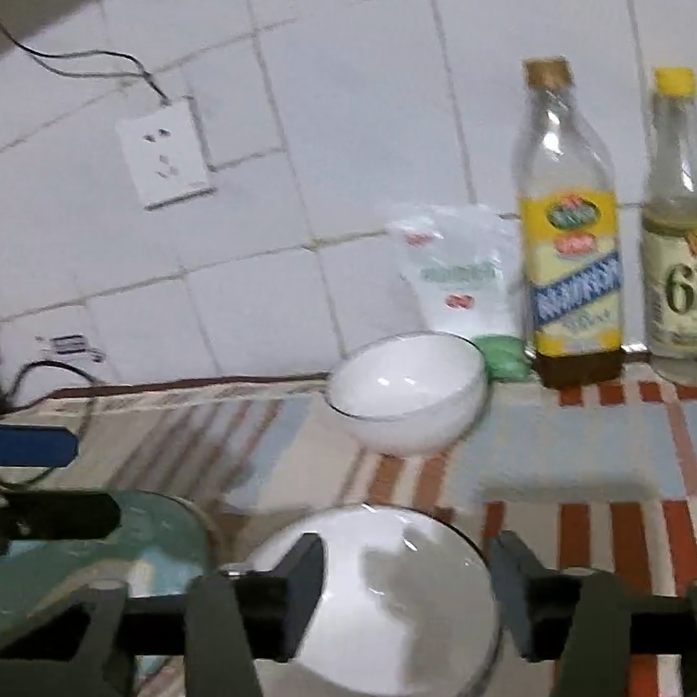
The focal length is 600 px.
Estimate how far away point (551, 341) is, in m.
0.467
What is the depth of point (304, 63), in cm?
43.7
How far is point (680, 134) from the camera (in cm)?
37.1
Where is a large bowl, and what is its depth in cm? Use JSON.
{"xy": [434, 372], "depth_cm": 47.7}
